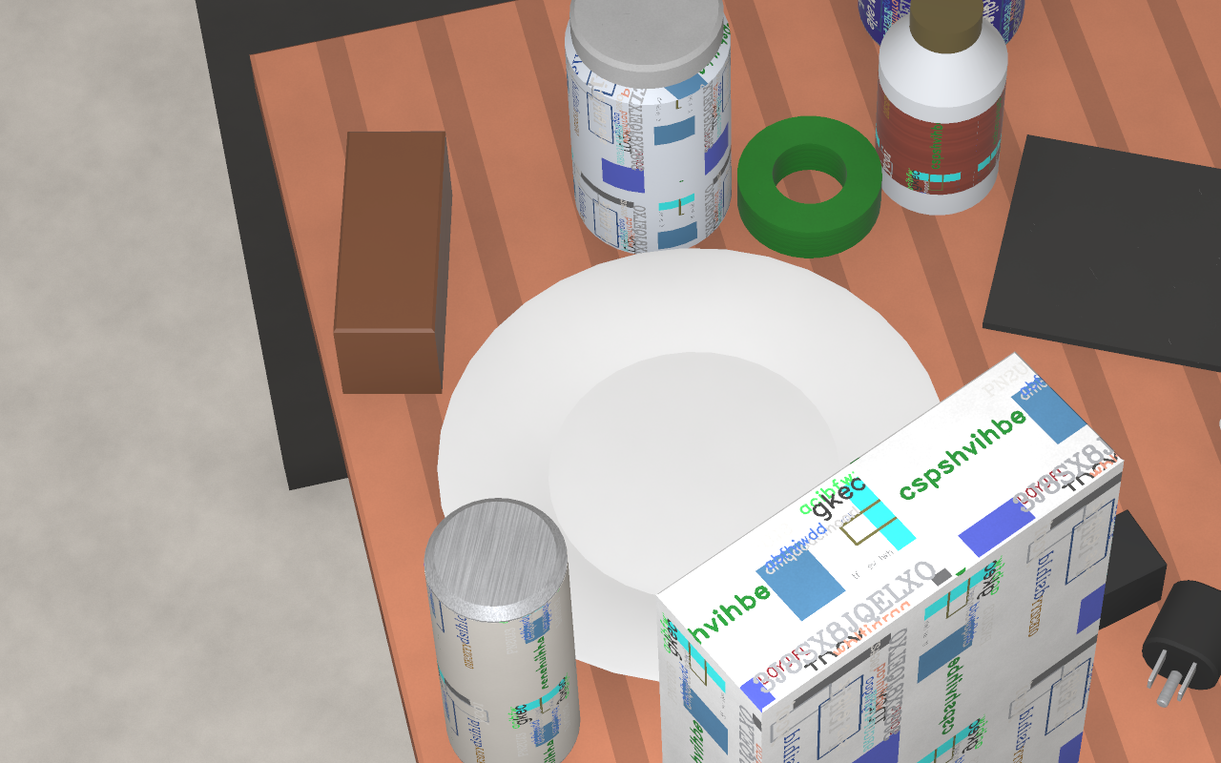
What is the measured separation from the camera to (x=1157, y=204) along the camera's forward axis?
1.658 m

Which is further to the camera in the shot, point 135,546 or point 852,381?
point 135,546

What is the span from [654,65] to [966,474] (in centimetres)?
30.0

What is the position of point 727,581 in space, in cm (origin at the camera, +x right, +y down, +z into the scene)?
(3.9, 6.7, 129.4)

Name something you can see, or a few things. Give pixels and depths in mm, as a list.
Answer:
- plate (671,419): 1605 mm

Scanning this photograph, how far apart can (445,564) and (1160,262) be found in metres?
0.386

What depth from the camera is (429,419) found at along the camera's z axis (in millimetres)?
1614

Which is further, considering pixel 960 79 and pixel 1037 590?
pixel 960 79

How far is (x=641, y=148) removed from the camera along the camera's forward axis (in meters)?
1.586

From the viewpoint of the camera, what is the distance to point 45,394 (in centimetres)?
259.7

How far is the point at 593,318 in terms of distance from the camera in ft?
5.332

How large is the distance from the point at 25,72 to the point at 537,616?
4.665 feet

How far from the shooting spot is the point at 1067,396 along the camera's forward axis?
161.0cm

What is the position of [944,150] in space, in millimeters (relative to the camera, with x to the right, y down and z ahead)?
(140, -97, 1624)

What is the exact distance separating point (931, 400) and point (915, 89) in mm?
129

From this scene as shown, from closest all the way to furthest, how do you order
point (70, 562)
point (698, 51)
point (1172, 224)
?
point (698, 51), point (1172, 224), point (70, 562)

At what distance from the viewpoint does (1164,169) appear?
1.668 metres

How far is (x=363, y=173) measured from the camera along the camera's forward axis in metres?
1.625
